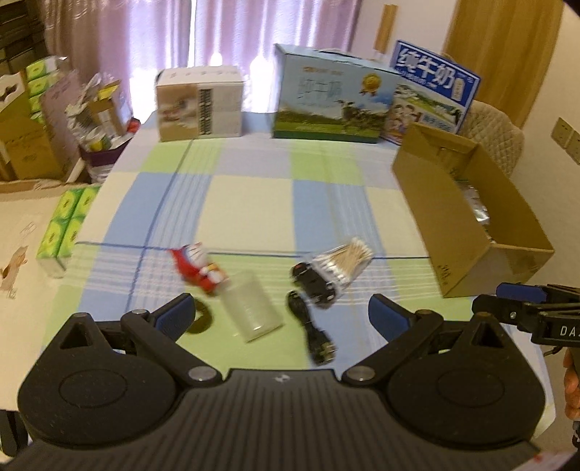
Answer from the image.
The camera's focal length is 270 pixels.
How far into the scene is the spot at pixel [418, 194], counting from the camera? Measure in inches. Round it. 18 in
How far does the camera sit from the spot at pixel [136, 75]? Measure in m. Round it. 1.19 m
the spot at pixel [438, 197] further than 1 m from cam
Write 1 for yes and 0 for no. 0
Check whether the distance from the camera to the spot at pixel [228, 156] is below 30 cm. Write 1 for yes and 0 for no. 0
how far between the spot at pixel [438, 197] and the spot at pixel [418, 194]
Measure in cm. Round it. 7 cm
